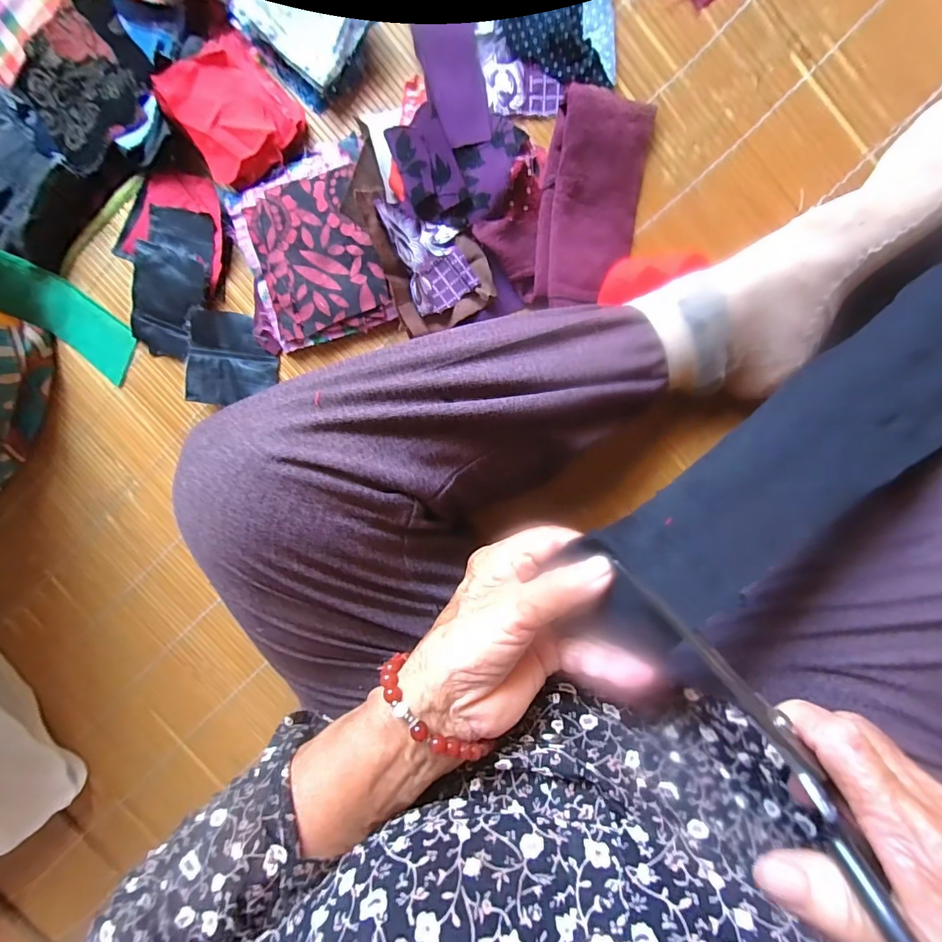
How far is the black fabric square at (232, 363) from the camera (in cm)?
36.5
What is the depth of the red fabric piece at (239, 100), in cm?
31.4
